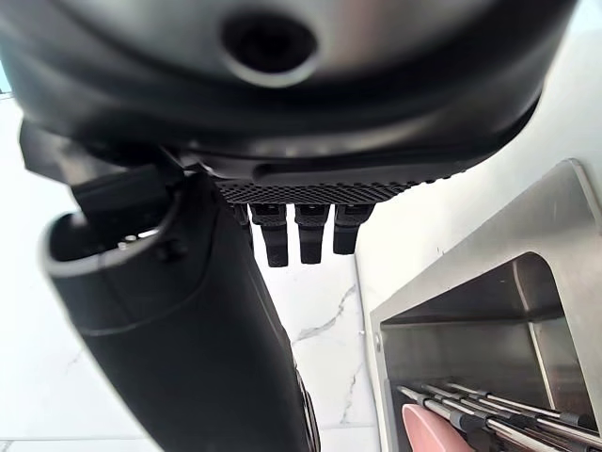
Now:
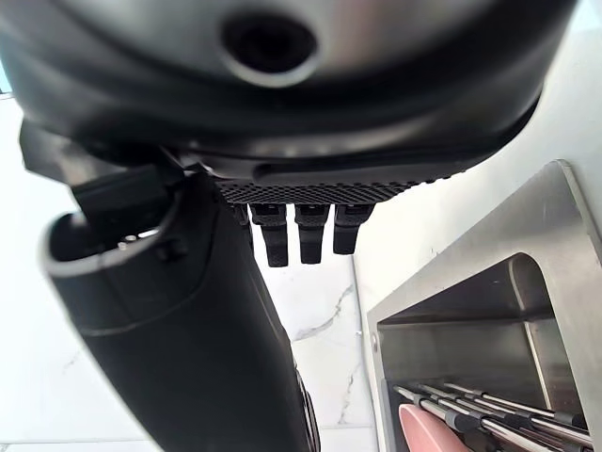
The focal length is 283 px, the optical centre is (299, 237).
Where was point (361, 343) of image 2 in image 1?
[364, 343]
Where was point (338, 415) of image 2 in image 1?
[340, 415]
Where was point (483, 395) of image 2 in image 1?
[487, 395]
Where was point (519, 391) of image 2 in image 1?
[523, 391]
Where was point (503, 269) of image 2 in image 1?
[509, 269]
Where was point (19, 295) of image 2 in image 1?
[23, 293]
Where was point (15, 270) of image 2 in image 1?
[19, 268]
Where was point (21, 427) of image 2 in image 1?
[24, 425]
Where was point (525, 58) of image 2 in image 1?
on the gripper
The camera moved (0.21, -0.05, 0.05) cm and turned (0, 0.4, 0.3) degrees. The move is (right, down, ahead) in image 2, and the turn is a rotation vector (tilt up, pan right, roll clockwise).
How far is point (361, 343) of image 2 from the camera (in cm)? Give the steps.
In image 1: (364, 343)
Lens distortion: small
With the camera's turn undone = (364, 343) rotated by (0, -0.4, -0.3) degrees = (362, 342)
Shift in x = 362 − 361 = 1 px, too small to triangulate
Estimated depth ≈ 53.5 cm
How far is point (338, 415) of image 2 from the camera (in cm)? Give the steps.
In image 1: (340, 415)
Lens distortion: small
With the camera's turn undone = (340, 415) rotated by (0, -0.4, -0.3) degrees = (339, 415)
Shift in x = 339 − 338 = 1 px, too small to triangulate
Estimated depth ≈ 50.7 cm
